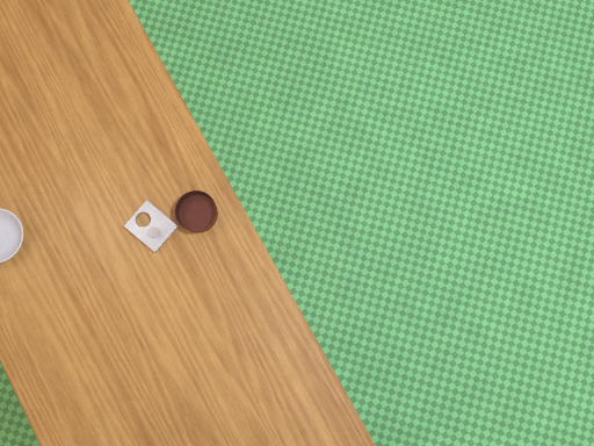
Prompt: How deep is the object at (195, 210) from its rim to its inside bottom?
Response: 2.7 centimetres

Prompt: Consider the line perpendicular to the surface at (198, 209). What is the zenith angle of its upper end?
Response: 0°

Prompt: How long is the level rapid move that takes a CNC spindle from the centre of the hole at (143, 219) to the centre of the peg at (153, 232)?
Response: 3.4 centimetres

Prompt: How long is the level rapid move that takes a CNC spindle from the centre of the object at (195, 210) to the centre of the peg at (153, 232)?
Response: 8.7 centimetres

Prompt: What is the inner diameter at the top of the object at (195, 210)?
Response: 7.5 centimetres

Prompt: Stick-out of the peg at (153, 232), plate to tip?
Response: 0.9 centimetres

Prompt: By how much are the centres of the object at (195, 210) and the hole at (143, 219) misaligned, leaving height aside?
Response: 10.2 centimetres

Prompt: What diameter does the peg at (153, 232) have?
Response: 2.0 centimetres

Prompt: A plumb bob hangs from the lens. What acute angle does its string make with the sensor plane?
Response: 81°

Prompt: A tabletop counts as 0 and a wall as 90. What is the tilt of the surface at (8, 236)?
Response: 0°

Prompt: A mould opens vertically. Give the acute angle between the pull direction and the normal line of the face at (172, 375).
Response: 0°

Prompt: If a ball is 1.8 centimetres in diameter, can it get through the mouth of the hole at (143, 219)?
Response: yes

